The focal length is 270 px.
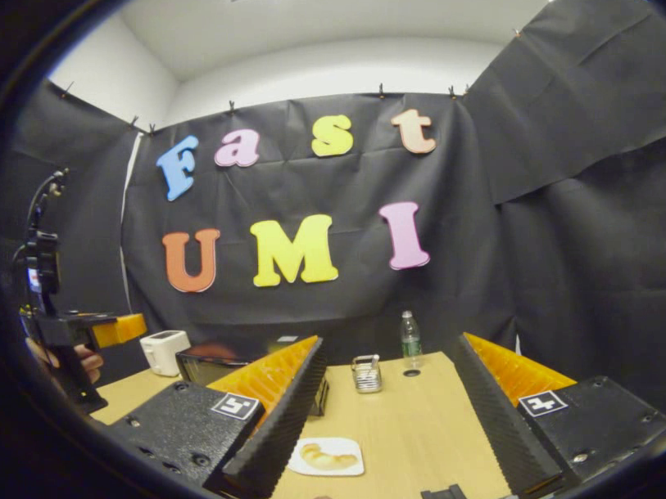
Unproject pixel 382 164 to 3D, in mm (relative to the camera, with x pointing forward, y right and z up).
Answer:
(1101, 208, 427)

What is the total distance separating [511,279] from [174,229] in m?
1.535

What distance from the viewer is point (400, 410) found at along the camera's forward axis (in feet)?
1.634

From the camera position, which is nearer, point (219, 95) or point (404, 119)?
point (404, 119)

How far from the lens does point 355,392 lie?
0.638 metres

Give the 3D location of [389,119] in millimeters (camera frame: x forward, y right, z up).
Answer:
(1159, 256, 748)

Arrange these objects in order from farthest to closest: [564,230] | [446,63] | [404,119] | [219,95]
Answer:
[219,95]
[446,63]
[404,119]
[564,230]

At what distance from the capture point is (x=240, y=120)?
4.070ft

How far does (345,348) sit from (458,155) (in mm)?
1076

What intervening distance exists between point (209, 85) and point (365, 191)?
7.153 ft

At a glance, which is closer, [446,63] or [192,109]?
[446,63]

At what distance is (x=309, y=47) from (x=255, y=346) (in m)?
2.733

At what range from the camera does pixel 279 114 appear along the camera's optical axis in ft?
4.015

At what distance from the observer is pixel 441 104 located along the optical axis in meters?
1.112

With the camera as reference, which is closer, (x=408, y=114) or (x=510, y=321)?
(x=510, y=321)

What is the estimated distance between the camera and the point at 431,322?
3.135 ft

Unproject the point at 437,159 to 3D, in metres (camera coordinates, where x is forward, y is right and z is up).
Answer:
(1.041, 0.453, 0.455)

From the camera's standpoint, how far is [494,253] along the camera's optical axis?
0.913 meters

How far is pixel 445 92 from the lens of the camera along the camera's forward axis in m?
1.188

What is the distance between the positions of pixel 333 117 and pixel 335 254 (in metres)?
0.797

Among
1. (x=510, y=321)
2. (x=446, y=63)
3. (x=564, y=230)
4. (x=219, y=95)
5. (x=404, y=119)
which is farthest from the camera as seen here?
(x=219, y=95)

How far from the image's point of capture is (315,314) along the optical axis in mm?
1024

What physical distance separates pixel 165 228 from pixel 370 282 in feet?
3.417
